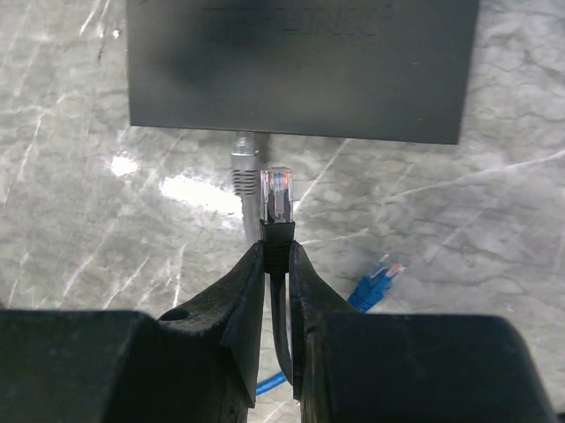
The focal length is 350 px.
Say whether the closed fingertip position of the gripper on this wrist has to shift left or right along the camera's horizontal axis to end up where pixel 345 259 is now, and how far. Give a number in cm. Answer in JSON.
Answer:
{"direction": "right", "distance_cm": 3.7}

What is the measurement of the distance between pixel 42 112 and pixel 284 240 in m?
0.181

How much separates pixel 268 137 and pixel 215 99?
0.037 metres

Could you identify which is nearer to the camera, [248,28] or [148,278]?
[248,28]

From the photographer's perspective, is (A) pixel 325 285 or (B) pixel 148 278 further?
(B) pixel 148 278

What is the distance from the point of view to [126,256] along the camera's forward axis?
0.725ft

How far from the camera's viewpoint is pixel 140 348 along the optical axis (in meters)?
0.036

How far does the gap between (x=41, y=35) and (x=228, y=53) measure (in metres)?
0.128

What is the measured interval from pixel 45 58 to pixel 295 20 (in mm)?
156

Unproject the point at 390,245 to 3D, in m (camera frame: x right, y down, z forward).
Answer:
(0.056, 0.020, 0.190)

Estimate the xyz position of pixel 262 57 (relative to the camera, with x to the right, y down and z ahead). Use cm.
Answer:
(-1.2, -7.0, 15.8)

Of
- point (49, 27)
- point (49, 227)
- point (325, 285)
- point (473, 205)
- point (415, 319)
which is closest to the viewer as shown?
point (415, 319)

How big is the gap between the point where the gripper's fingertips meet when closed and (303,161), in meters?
0.062

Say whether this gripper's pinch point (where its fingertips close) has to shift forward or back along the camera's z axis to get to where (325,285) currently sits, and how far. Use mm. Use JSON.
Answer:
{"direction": "back", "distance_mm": 50}

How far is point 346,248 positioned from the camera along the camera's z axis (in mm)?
195

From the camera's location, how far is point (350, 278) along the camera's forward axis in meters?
0.198

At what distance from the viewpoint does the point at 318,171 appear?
0.621 feet

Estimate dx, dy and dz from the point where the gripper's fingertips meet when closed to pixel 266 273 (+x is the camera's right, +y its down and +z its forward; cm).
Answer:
(-0.4, 0.8, -0.5)

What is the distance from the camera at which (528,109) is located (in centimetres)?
16.6

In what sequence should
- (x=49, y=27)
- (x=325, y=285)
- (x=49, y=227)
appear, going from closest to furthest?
(x=325, y=285) < (x=49, y=27) < (x=49, y=227)

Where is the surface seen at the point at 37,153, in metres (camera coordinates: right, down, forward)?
(-0.159, -0.036, 0.218)

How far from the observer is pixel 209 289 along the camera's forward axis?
9.6 cm

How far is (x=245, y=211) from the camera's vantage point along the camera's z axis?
19.8 centimetres

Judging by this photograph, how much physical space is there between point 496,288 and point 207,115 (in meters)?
0.176

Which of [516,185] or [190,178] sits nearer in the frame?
[516,185]

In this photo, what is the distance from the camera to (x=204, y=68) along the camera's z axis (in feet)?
0.536

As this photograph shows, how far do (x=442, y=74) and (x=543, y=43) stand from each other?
0.058 meters
